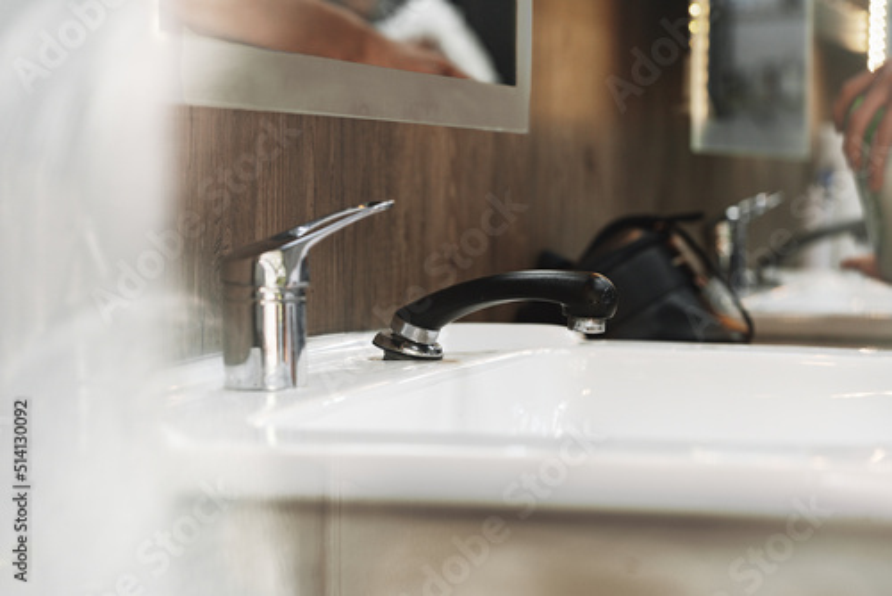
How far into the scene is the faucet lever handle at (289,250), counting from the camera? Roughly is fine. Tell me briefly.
Its depth is about 1.1 m.
